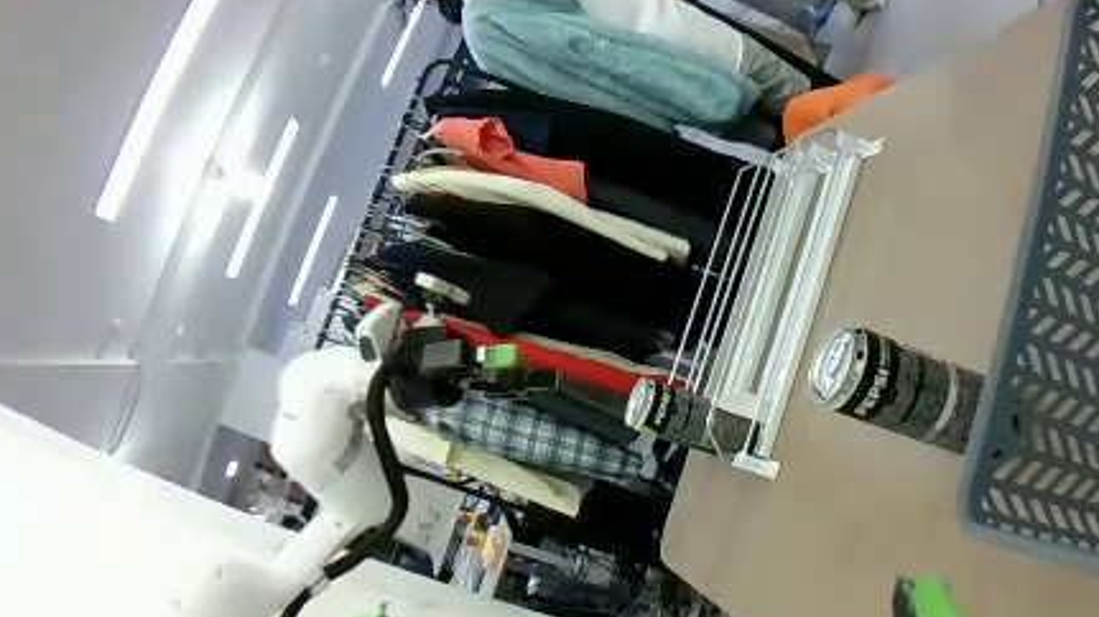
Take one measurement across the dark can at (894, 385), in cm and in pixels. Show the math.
Real span ≈ 5.1 cm
Endpoints: (881, 426), (907, 348)
Span in pixels = √((907 - 881)² + (426 - 348)²) = 82 px
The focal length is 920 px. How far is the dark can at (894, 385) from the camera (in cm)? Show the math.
Distance from the camera = focal length · real span / span in pixels = 920 · 5.1 / 82 = 57.2 cm
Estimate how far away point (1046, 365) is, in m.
0.418
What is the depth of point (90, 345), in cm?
316.9
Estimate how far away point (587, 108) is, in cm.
227.2
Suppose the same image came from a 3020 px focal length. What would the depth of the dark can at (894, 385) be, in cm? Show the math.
Distance from the camera = focal length · real span / span in pixels = 3020 · 5.1 / 82 = 187.8 cm
